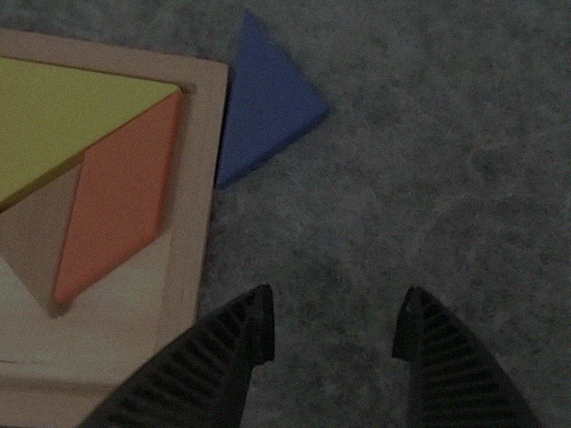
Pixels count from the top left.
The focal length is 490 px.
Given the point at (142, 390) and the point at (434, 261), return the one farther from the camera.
the point at (434, 261)
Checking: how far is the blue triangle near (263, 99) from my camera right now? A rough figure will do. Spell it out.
one hundred seventy-one millimetres
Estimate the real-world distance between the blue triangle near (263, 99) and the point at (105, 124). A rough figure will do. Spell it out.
fifty-two millimetres
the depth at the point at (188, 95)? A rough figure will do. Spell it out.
one hundred seventy millimetres
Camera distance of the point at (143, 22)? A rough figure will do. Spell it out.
one hundred eighty-one millimetres
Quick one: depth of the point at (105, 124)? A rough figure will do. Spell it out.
one hundred sixty-one millimetres
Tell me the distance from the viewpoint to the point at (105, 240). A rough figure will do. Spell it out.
one hundred fifty-two millimetres
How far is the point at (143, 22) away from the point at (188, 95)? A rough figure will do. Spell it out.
thirty-six millimetres
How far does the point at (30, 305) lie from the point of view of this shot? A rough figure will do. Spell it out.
one hundred fifty-two millimetres
